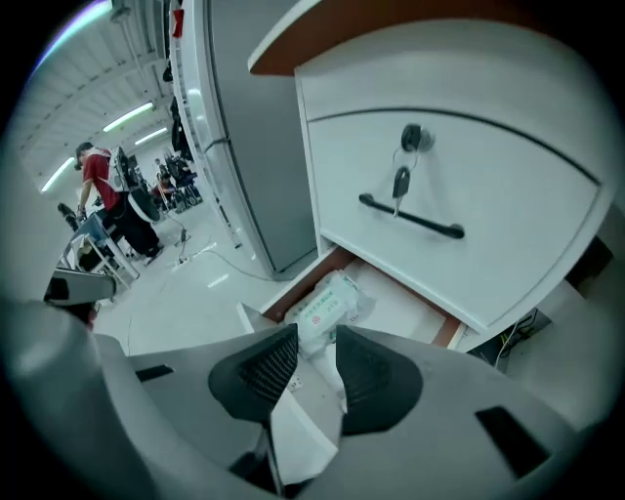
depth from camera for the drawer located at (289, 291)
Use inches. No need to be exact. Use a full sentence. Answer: From the lens, the drawer located at (289, 291) is about 13 inches away.
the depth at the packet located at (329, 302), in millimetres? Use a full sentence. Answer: The z-distance from the camera to the packet located at (329, 302) is 342 millimetres.
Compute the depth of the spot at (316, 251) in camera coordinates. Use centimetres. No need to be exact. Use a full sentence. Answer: The spot at (316, 251) lies at roughly 104 centimetres from the camera.
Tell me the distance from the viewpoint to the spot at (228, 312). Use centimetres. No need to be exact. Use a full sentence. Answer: The z-distance from the camera to the spot at (228, 312) is 77 centimetres.
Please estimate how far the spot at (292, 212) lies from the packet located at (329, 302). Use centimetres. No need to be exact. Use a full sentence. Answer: Taking depth into account, the spot at (292, 212) and the packet located at (329, 302) are 55 centimetres apart.
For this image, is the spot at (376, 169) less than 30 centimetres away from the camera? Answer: yes
